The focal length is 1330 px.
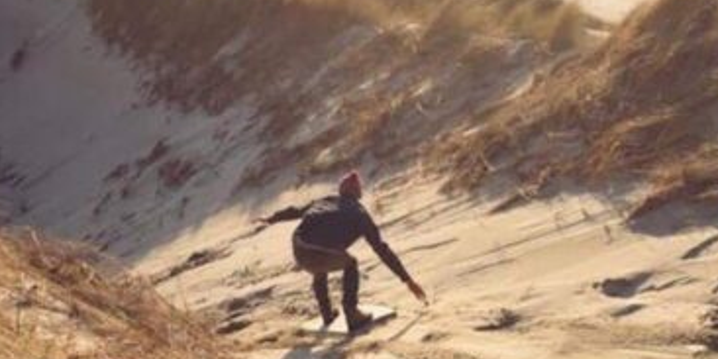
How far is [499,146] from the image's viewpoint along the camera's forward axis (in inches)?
402

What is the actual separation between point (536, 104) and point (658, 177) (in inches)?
78.0

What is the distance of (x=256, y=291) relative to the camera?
381 inches

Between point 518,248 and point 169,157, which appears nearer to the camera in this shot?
point 518,248

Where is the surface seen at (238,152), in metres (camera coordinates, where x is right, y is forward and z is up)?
(-1.19, 13.17, 0.27)

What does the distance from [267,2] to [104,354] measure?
1056 centimetres

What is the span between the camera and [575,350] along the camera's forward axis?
6839 millimetres

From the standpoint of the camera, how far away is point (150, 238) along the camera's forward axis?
12.1m

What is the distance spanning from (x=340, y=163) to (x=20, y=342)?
6.70 m

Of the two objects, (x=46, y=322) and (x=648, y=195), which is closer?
(x=46, y=322)

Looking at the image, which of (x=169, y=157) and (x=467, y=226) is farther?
(x=169, y=157)

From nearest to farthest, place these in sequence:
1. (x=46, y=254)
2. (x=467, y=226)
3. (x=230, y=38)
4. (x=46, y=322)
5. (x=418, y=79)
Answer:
(x=46, y=322) → (x=46, y=254) → (x=467, y=226) → (x=418, y=79) → (x=230, y=38)

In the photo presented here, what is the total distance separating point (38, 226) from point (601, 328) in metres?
7.98

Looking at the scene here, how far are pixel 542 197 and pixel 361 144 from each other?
2823 millimetres

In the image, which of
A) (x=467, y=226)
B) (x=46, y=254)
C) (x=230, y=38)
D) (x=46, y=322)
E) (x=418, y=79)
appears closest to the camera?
(x=46, y=322)

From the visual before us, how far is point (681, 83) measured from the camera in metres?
9.61

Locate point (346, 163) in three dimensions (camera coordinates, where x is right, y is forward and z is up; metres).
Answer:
(-0.11, 11.67, 0.14)

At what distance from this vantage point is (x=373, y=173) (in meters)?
11.3

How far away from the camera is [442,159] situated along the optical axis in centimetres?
1064

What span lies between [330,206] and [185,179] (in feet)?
16.4

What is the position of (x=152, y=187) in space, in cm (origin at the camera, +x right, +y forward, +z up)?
(-207, 1336, -8)

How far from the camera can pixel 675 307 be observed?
7.12 meters

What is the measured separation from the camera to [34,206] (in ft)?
47.0
